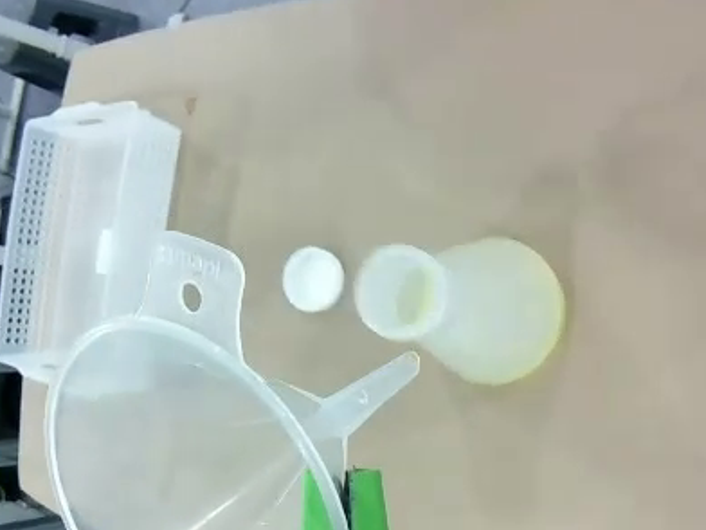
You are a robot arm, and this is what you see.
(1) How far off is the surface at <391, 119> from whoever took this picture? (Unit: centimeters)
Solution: 52.8 centimeters
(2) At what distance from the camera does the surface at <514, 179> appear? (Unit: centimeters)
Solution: 47.0 centimeters
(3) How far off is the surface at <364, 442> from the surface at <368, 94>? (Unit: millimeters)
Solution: 287 millimeters
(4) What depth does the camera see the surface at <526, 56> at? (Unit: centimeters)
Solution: 47.4 centimeters
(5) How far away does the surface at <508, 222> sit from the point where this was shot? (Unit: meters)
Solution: 0.469 meters
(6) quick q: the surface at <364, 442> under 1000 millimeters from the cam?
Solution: yes
